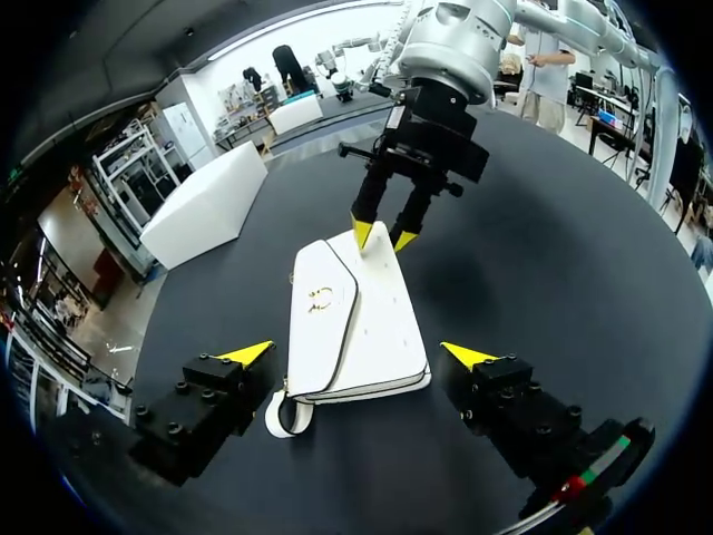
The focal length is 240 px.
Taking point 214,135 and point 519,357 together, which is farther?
point 214,135

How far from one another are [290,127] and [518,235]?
1521mm

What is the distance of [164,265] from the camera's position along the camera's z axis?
1.760ft

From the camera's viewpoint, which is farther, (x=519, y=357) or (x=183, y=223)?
(x=183, y=223)

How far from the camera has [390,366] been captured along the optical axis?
18.3 cm

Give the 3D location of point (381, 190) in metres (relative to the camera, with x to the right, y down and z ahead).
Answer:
(0.027, -0.079, 0.238)

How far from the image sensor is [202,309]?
1.279 ft

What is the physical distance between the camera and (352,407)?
0.217 meters

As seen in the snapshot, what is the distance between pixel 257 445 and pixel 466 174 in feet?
1.162

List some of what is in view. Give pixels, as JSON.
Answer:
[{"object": "little gold ring clasp", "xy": [321, 298]}]

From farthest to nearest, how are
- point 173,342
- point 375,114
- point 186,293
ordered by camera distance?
point 375,114, point 186,293, point 173,342

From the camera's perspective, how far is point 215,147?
12.804ft

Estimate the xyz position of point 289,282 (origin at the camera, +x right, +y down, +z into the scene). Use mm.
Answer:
(-108, 27, 369)

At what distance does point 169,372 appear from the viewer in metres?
0.303

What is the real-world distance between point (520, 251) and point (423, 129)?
0.241m

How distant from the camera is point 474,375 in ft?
0.243

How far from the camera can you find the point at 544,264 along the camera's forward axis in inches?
9.96

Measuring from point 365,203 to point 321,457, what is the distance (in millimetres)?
278
